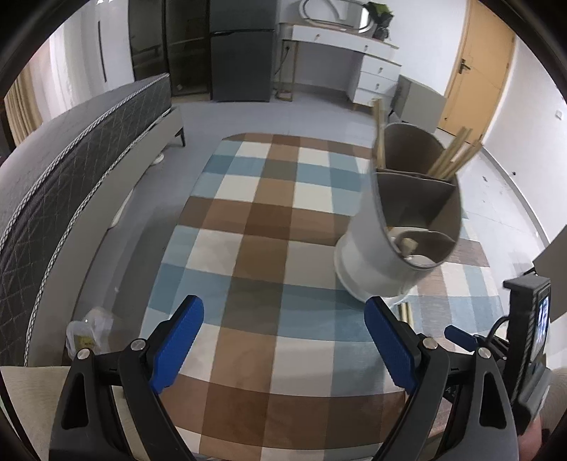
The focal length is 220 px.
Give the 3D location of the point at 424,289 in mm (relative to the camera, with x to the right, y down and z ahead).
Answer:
(204, 68, 263)

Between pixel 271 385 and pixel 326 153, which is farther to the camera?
pixel 326 153

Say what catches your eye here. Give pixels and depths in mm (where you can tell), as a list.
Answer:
- wooden door (475, 71)
- black fridge (241, 60): 1215 mm
- dark quilted bed (71, 170)

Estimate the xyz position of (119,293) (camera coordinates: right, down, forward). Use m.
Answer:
(-0.532, 0.166, 0.552)

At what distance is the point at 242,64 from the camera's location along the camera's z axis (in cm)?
123.9

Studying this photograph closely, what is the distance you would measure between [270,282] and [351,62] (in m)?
2.325

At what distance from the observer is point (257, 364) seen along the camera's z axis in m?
0.199

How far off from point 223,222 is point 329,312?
0.615ft

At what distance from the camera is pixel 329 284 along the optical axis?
26.1 centimetres

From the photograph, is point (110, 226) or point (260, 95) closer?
point (110, 226)

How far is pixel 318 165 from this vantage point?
408 millimetres

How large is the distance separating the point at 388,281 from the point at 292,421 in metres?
0.171

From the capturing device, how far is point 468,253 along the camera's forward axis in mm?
309

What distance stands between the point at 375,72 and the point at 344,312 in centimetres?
189.4

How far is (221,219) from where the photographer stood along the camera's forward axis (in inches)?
12.14

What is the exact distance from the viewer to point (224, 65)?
1.233 m

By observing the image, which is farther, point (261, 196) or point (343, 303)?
point (261, 196)

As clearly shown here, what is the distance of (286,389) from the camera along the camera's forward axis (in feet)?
0.609
